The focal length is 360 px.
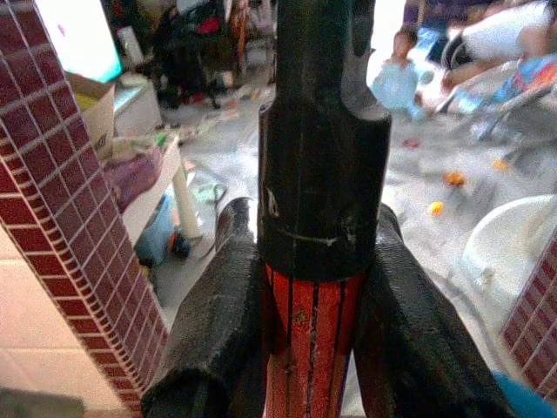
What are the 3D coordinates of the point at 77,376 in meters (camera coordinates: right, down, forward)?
(-0.426, 0.354, 0.721)

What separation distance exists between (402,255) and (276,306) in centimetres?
2.6

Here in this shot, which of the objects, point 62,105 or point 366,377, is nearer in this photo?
point 366,377

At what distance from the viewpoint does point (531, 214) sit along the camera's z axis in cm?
101.7

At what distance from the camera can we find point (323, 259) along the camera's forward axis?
0.061 meters

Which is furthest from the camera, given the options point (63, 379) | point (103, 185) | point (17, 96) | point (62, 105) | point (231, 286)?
point (63, 379)

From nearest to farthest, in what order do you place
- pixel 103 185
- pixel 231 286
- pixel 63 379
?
pixel 231 286
pixel 103 185
pixel 63 379

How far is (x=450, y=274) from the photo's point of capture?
1.050 m

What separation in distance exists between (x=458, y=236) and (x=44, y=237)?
1.155 metres

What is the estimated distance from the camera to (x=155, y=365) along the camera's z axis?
30.83 inches

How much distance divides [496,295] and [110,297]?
3.126ft

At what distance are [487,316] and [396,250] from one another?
3.460 ft

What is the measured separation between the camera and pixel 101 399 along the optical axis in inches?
30.70

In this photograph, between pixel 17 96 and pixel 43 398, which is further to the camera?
pixel 43 398

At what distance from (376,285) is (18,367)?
2.975 feet

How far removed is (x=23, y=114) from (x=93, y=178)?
0.162 metres

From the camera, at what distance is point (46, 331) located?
0.620 metres

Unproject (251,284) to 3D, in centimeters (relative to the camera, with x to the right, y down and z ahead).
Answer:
(-0.5, 1.4, 6.3)

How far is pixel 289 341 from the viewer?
2.86 inches

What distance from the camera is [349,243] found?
6.0cm

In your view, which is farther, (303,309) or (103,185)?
(103,185)

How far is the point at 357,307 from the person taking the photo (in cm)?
6.9

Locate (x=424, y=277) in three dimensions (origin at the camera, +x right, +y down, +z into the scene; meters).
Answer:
(0.025, 0.013, 0.063)
